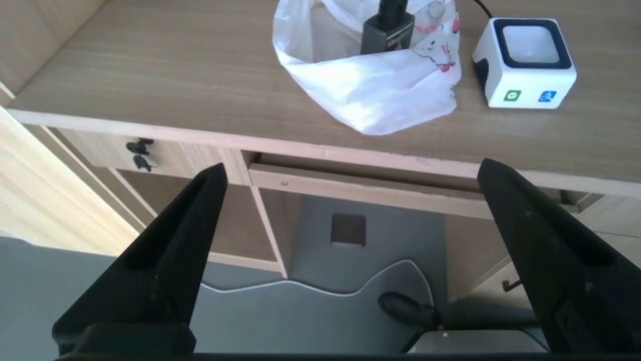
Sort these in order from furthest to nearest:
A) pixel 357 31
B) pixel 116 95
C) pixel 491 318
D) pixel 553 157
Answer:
pixel 491 318, pixel 357 31, pixel 116 95, pixel 553 157

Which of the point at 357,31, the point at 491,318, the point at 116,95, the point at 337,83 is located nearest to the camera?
the point at 337,83

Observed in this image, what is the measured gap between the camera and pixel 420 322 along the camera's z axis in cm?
94.2

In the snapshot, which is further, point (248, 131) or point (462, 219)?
point (462, 219)

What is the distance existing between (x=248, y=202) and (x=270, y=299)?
0.297 m

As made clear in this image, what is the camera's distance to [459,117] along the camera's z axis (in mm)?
438

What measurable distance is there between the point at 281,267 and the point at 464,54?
0.685m

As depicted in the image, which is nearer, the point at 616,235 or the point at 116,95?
the point at 116,95

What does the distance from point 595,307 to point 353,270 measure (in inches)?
38.65

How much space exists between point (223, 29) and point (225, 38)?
2.6cm

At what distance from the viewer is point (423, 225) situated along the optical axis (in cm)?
111.2

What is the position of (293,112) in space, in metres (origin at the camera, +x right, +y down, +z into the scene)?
(-0.038, -0.101, 0.437)

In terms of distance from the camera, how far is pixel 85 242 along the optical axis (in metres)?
0.882

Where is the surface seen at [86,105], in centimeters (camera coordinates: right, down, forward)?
(-31.8, -11.3, 44.1)

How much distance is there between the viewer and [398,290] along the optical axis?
99.5cm

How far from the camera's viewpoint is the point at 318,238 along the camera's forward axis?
1.086 meters

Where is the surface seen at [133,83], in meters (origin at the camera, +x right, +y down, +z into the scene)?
(-0.268, -0.150, 0.465)

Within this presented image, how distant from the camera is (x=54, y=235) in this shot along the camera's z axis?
0.877 meters

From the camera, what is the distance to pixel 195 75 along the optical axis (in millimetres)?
474

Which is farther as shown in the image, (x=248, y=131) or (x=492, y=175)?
(x=248, y=131)

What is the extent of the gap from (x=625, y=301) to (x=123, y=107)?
0.512 metres

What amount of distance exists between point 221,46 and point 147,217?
17.63 inches

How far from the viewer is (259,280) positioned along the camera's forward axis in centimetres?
101.4
